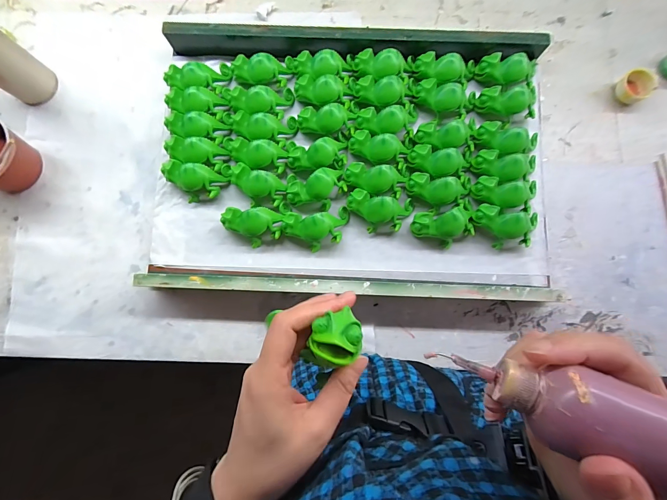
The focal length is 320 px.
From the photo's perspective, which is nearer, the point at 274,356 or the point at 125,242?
the point at 274,356

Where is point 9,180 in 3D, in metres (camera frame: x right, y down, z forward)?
(-0.494, -0.107, 0.486)

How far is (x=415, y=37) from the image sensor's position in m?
0.48

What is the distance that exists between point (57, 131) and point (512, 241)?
0.73 meters

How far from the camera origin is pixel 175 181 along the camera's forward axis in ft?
1.53

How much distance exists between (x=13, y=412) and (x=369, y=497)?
72.53 inches

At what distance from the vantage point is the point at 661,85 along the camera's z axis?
20.10 inches

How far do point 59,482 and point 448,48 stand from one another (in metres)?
1.91

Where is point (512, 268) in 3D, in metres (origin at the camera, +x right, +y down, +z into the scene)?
(0.266, 0.028, 0.472)

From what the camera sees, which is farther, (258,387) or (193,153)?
(193,153)

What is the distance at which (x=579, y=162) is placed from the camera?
0.49 m

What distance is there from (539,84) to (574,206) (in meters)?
0.21

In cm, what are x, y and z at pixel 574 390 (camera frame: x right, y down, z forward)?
(9.3, 5.4, 12.2)

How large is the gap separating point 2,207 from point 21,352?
0.749 feet

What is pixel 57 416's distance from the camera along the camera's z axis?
51.87 inches

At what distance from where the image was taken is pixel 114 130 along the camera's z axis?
0.51 metres

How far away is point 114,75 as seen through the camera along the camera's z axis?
519 mm

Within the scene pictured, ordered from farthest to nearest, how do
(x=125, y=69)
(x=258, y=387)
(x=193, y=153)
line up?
(x=125, y=69) → (x=193, y=153) → (x=258, y=387)

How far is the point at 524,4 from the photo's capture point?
53.9 centimetres

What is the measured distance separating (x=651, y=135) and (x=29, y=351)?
1.01m

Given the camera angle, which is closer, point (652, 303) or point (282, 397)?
point (282, 397)

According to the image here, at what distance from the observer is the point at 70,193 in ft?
1.65

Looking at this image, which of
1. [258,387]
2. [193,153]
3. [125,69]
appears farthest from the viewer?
[125,69]
